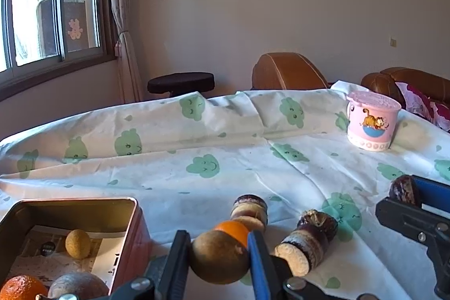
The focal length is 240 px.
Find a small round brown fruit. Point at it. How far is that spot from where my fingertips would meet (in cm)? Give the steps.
Where the fingertips would meet: at (217, 239), depth ~ 13.1 cm
Small round brown fruit: at (219, 260), depth ~ 10.0 cm
Forward = object depth - fingertip depth = 10.0 - 13.1 = -3.1 cm
Right of the fingertips ~ 0.1 cm
Down from the fingertips ~ 0.1 cm
Total distance = sqrt(forward**2 + right**2 + down**2) = sqrt((-3.1)**2 + 0.1**2 + 0.1**2) = 3.1 cm
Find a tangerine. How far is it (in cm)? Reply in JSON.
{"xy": [239, 229], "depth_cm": 18.1}
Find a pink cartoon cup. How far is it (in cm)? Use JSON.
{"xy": [372, 114], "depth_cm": 32.3}
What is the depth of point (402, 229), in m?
0.10
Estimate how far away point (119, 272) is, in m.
0.13
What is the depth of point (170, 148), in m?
0.37
